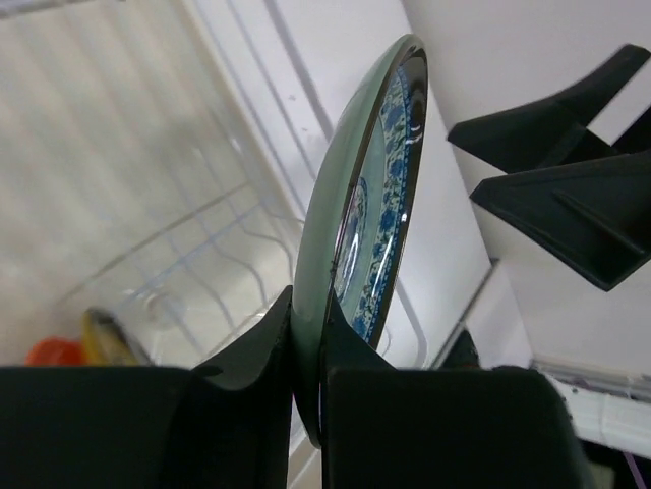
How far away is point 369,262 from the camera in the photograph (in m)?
0.211

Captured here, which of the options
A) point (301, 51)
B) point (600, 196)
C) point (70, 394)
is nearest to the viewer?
point (70, 394)

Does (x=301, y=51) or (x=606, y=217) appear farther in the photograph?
(x=301, y=51)

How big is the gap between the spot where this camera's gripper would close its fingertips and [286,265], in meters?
0.268

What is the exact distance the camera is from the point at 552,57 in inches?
21.59

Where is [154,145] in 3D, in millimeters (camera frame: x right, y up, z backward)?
(-141, 84, -326)

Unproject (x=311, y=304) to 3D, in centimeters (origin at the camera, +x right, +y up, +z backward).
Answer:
(-0.4, -1.5, -10.5)

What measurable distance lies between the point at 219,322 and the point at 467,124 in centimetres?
26.4

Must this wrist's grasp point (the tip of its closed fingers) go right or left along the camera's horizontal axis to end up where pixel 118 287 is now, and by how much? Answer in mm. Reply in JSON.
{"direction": "left", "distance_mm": 154}

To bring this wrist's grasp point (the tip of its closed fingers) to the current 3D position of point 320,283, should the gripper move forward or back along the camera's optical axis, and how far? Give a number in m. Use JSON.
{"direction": "back", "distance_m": 0.045}

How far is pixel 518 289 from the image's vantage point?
818mm

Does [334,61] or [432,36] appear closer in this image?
[334,61]

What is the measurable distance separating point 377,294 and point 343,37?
0.413 m

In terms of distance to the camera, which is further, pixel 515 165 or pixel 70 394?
pixel 515 165

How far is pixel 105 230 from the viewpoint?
0.302m

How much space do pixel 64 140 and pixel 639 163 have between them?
13.53 inches

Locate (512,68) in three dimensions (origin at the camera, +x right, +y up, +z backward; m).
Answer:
(0.276, 0.265, -0.585)

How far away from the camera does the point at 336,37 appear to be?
499 millimetres

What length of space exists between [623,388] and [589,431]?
39.4 centimetres

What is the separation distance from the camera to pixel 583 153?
0.849 feet

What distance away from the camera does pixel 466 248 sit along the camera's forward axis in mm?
713

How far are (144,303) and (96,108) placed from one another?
0.153 m

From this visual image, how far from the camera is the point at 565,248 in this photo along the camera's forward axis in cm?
19.7

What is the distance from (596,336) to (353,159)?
2.859 feet

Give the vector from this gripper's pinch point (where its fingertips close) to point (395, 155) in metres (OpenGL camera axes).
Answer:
(0.042, 0.064, -0.056)

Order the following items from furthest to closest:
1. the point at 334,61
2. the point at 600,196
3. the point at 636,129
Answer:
the point at 334,61
the point at 636,129
the point at 600,196

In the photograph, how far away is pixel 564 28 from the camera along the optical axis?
521 millimetres
